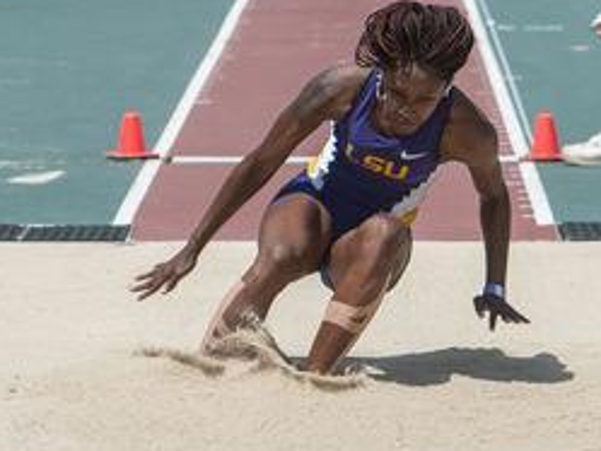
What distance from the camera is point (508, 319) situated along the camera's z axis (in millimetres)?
8205

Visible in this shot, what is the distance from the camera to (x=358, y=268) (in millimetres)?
8194

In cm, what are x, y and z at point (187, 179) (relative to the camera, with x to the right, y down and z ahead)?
(-45, -18, 1233)

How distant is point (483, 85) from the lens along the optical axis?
51.8 ft

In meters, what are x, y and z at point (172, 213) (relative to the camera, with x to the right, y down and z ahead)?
(-0.47, -0.05, 11.45)

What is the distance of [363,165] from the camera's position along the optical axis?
826 cm

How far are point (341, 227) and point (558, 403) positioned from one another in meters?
0.79

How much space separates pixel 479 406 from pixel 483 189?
2.17ft

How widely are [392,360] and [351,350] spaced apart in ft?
0.56

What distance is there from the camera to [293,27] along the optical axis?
18.8 m

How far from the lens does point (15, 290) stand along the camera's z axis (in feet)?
32.2

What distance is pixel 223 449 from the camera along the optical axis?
24.6 feet

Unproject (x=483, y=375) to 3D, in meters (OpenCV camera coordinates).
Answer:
(0.50, 0.41, 8.45)

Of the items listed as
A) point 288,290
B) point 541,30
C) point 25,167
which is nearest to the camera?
point 288,290

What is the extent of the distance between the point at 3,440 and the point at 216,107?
23.7 feet

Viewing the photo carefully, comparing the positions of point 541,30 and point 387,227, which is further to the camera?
point 541,30

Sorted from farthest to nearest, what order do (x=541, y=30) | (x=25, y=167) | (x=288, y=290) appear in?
(x=541, y=30)
(x=25, y=167)
(x=288, y=290)

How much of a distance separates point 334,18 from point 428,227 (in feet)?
27.3

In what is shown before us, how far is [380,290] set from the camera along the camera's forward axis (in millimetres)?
8200

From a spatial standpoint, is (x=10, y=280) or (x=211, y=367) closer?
(x=211, y=367)

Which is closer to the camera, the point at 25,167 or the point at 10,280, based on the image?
the point at 10,280

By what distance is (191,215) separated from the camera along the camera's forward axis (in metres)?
11.4

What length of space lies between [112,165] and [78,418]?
4987mm
